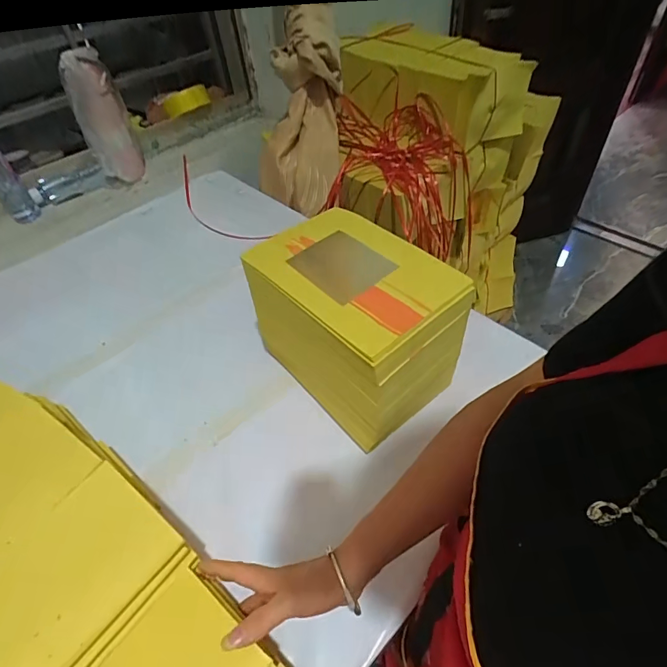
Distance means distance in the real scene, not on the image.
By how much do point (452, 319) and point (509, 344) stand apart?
254 mm

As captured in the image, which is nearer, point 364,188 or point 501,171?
point 364,188

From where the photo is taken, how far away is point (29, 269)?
95.3 cm

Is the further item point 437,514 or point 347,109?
point 347,109

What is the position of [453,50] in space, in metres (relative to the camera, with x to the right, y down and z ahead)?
(0.294, -0.692, 1.017)

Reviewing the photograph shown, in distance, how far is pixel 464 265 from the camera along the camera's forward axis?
4.525 ft

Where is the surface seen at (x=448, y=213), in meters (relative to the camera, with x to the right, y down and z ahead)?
(0.310, -0.322, 1.121)

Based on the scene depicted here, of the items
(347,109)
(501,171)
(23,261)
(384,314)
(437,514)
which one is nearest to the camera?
(437,514)

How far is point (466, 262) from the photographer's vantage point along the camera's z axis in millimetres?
1376

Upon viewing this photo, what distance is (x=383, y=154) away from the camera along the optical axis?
1003 mm

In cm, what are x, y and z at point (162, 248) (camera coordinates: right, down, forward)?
(-41.2, -20.5, 100.2)

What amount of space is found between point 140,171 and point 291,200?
0.38 metres

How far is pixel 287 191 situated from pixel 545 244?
1826 millimetres

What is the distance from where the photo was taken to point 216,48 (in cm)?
115.1

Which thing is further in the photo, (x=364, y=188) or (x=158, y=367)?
(x=364, y=188)

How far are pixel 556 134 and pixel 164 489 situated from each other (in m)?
1.97

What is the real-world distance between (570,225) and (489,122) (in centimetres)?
172.2

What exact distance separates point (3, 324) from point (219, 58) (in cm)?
89.7

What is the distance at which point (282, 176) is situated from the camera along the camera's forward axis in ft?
3.37

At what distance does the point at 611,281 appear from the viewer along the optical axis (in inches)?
80.60

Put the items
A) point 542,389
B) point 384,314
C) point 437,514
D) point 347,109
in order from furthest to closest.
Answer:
1. point 347,109
2. point 384,314
3. point 437,514
4. point 542,389

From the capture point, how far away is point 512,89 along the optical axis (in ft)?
3.31

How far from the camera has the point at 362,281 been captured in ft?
1.78
